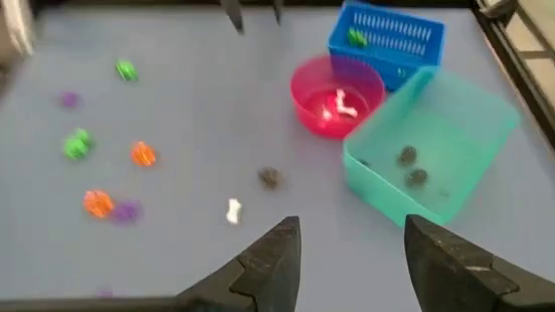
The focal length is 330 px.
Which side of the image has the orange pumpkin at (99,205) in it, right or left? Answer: left
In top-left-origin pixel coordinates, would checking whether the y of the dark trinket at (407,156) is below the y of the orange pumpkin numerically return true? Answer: yes
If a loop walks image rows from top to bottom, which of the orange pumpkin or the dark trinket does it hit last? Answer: the orange pumpkin
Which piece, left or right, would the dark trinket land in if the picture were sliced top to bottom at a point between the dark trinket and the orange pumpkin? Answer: right
